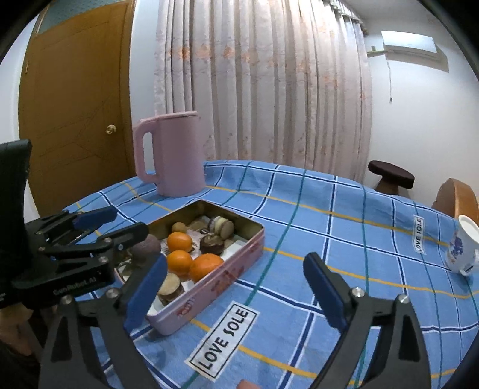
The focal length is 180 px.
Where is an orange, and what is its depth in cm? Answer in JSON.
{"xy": [205, 264], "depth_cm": 21.0}
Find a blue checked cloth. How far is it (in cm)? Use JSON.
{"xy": [359, 229], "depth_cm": 30.7}
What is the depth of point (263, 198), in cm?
43.0
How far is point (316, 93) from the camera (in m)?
1.247
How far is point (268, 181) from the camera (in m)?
0.454
